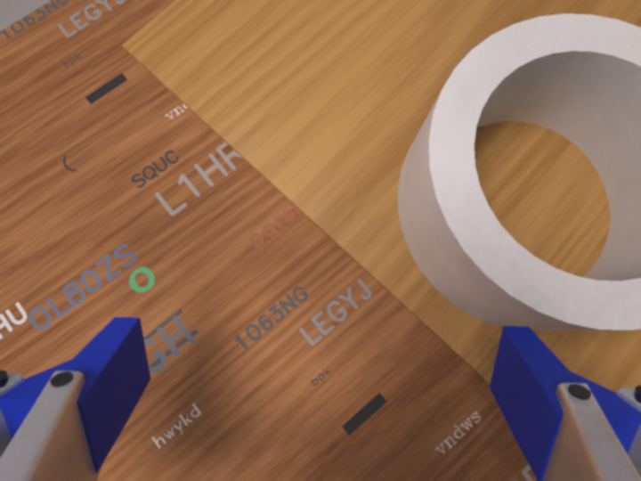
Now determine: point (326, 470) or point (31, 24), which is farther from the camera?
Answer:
point (31, 24)
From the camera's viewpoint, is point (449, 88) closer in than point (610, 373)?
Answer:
yes
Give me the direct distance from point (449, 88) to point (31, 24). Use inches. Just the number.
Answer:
7.4
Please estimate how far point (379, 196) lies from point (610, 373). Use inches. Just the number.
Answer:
4.5
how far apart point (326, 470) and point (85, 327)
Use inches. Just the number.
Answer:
4.3
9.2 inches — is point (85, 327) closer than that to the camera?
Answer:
yes
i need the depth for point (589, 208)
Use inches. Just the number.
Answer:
7.1
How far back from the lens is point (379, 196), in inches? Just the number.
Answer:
7.0
